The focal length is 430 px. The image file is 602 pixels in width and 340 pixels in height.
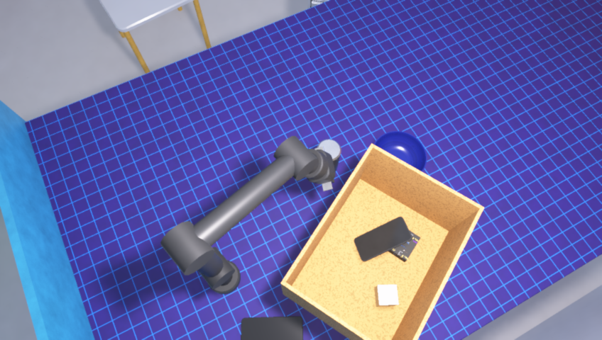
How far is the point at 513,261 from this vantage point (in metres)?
1.174

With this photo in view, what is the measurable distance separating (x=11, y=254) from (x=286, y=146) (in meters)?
1.893

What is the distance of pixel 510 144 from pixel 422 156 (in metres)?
0.293

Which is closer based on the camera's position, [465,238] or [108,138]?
[465,238]

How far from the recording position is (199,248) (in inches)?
29.03

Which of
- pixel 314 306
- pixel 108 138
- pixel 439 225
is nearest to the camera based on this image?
pixel 314 306

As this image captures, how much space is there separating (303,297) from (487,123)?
32.29 inches

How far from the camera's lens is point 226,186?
1.242 metres

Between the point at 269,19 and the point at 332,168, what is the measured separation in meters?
1.903

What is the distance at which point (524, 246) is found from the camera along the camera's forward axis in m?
1.189

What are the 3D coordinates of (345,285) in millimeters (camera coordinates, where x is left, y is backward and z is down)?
(-117, -1139, 307)

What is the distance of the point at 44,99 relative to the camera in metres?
2.428

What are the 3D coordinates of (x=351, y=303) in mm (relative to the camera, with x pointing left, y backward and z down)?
(-130, -1122, 349)

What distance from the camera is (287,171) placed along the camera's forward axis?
0.869 m

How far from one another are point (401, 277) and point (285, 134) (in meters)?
0.529

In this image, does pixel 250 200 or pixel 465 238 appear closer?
pixel 250 200

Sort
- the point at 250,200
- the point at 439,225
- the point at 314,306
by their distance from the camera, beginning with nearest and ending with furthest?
the point at 250,200
the point at 314,306
the point at 439,225

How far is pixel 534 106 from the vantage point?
1.359m

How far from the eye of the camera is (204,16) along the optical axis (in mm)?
2667

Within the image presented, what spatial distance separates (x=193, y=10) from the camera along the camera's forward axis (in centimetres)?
268.4

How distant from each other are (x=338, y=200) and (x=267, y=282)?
32.0cm

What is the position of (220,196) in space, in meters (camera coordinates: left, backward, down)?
(0.230, -1.230, 0.076)
